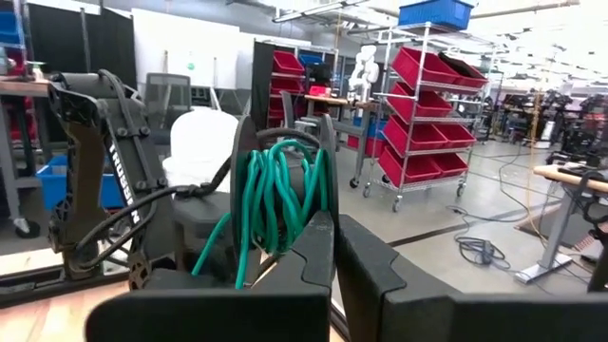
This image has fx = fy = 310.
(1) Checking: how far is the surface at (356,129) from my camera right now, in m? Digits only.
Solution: 3.5
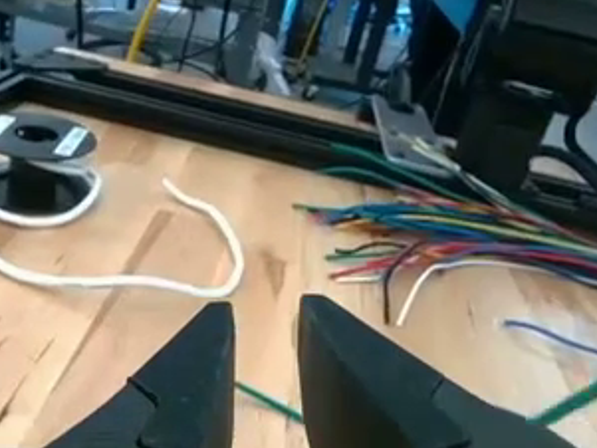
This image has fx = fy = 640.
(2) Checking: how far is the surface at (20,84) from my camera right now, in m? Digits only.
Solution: 0.5
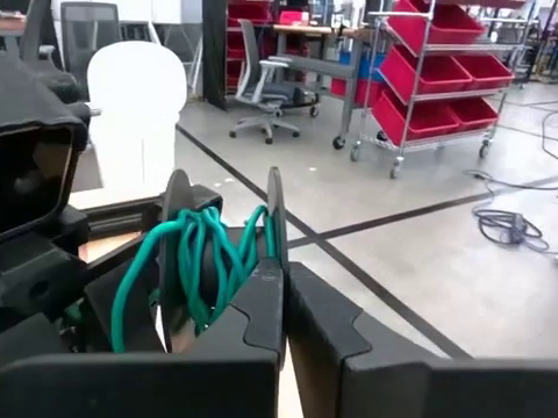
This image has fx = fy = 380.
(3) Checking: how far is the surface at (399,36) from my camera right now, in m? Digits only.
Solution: 2.7
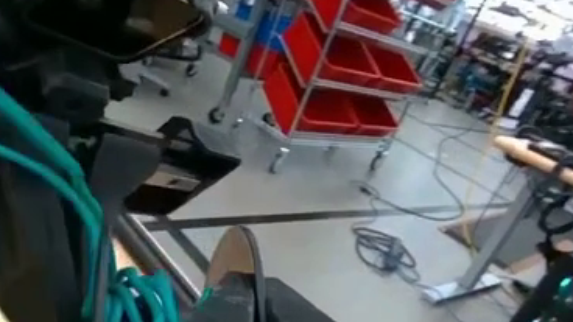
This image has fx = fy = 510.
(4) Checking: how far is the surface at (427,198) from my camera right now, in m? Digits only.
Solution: 3.7
